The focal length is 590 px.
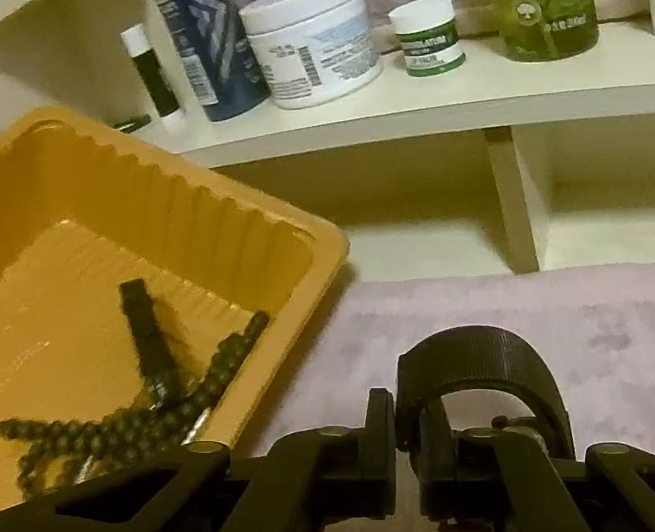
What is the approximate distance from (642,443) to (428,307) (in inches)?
5.17

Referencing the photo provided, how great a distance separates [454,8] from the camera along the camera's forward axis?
0.960 ft

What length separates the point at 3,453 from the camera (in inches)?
10.24

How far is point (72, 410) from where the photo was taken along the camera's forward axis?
0.284 meters

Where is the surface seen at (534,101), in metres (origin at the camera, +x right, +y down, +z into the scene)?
(0.084, -0.068, 0.227)

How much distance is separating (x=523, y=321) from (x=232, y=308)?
0.544 feet

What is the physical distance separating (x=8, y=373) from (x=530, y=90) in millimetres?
296

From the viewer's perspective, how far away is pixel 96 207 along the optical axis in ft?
1.136

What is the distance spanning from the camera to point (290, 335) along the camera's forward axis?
0.263 metres

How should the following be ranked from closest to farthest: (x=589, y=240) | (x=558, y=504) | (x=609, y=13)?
(x=558, y=504) < (x=609, y=13) < (x=589, y=240)

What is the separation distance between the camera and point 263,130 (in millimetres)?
305

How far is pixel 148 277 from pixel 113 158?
7.4 centimetres

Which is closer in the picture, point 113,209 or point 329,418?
point 329,418

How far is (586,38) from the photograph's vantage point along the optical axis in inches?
9.43

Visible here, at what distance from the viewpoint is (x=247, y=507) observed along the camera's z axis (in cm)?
7.1

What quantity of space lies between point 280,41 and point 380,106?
0.202 feet

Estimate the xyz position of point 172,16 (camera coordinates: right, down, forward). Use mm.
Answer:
(-91, -139, 308)

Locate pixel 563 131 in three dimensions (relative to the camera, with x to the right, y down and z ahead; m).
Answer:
(0.138, -0.080, 0.325)

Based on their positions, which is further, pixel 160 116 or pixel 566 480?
pixel 160 116

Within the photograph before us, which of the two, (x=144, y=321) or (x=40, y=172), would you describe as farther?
(x=40, y=172)

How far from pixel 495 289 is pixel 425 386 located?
0.563 ft

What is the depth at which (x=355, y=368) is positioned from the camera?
282mm

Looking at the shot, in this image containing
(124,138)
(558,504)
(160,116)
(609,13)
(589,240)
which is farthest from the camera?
(160,116)
